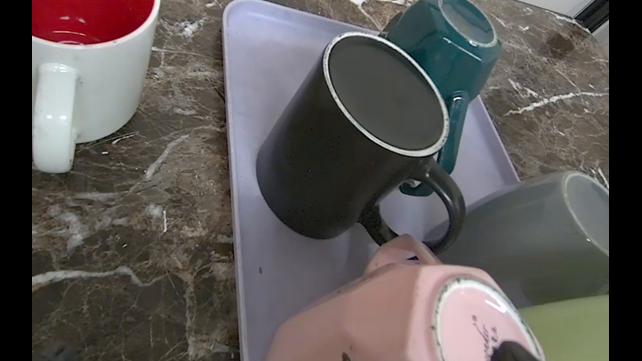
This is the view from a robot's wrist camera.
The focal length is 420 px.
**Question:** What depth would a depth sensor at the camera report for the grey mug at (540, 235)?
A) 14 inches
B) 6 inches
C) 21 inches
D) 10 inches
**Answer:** D

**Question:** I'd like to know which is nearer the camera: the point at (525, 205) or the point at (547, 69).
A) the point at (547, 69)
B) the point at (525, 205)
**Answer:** B

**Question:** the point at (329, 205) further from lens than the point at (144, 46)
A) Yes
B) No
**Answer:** A

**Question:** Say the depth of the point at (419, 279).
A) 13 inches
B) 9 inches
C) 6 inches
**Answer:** C

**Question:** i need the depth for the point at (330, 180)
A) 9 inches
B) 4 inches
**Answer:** A

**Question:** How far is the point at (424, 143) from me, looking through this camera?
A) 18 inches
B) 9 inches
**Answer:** B

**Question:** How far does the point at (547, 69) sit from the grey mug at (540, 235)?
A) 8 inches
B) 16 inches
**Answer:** B

